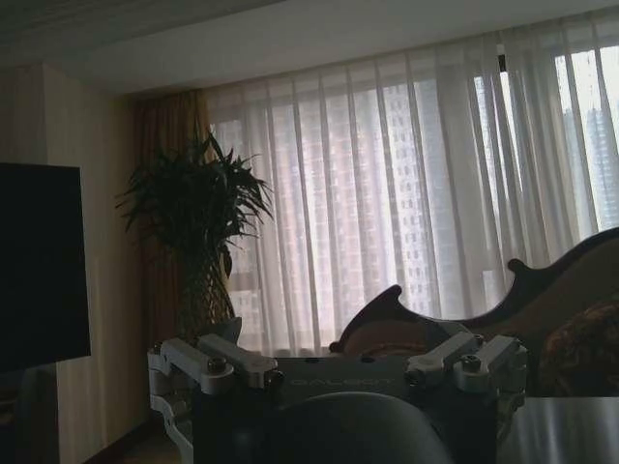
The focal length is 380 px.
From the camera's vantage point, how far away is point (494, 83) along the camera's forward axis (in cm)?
230.8

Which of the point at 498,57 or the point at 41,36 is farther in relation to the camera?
the point at 498,57

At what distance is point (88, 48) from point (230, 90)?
954 mm

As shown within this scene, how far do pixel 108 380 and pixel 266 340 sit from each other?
0.96 metres

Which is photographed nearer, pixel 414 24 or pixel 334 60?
pixel 414 24

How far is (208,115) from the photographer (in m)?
2.62

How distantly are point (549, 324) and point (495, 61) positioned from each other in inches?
64.02

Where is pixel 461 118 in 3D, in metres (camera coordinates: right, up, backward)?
(0.933, 0.726, -2.334)

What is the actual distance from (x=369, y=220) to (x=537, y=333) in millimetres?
1148

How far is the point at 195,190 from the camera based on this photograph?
5.711 ft

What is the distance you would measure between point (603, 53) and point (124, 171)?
301.9 centimetres

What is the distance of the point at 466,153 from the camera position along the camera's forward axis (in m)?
2.32

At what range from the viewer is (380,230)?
2.40 meters

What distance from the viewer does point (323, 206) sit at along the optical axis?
2.48 metres

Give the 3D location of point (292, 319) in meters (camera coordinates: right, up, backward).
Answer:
(-0.116, -0.546, -2.491)

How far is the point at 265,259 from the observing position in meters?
2.56

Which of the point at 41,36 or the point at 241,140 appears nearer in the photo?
the point at 41,36

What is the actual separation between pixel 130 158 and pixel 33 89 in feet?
2.26

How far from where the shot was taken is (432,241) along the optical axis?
2330 mm

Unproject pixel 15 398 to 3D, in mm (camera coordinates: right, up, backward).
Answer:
(-1178, -653, -1512)

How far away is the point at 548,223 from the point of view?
2216 millimetres
